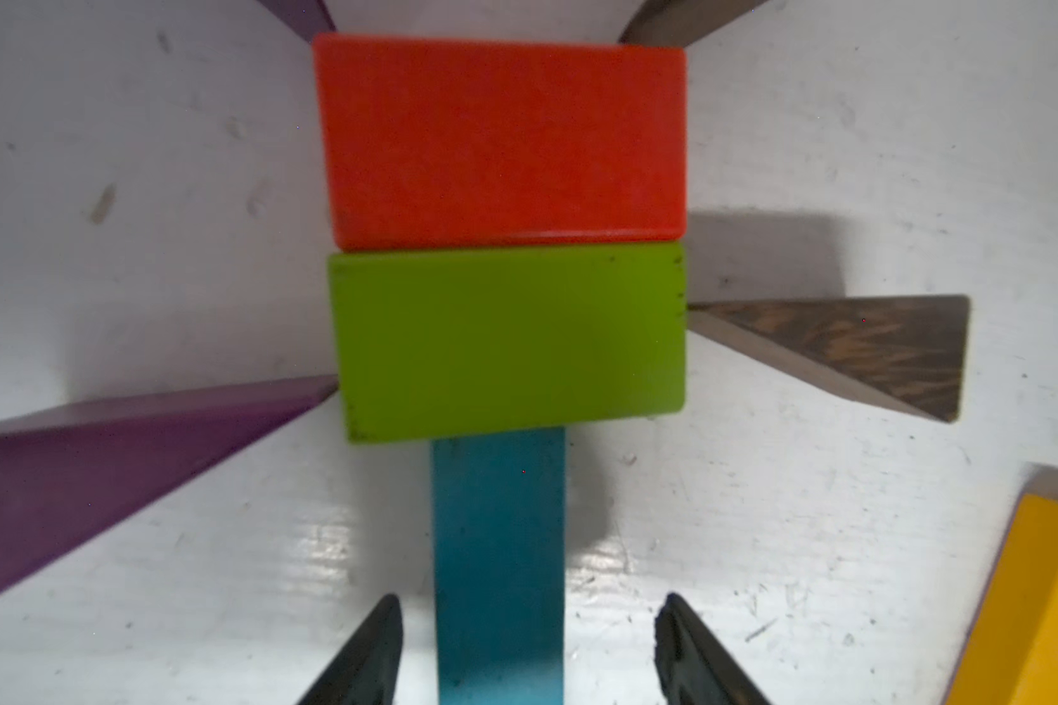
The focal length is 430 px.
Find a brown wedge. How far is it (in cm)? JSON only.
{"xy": [857, 349], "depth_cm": 8.5}
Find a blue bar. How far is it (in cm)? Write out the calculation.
Pixel: (498, 579)
Endpoints: (435, 594), (564, 594)
Size in the image = 564 − 435 = 129 px
True size ≈ 2.9 cm
Depth = focal length × true size ÷ size in the image = 430 × 2.9 ÷ 129 = 9.7 cm
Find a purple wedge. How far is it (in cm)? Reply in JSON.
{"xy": [87, 474], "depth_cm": 6.5}
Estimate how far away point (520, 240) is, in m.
0.071
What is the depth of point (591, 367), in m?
0.076
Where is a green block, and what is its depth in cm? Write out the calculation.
Pixel: (508, 341)
Endpoints: (336, 349), (684, 334)
Size in the image = √((684 − 336)² + (349 − 334)²) = 348 px
True size ≈ 6.0 cm
Depth = focal length × true size ÷ size in the image = 430 × 6.0 ÷ 348 = 7.4 cm
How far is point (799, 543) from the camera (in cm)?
12.4
